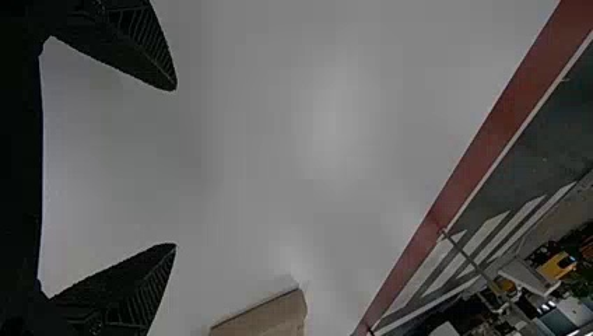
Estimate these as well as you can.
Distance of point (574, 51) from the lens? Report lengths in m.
2.139
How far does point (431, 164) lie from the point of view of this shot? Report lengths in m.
0.471
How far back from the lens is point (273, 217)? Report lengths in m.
0.385
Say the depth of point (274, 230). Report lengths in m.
0.404
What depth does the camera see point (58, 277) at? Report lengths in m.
0.291
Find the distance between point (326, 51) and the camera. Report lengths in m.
0.258
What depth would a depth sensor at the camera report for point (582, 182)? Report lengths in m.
5.044
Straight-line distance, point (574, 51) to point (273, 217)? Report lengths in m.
2.807
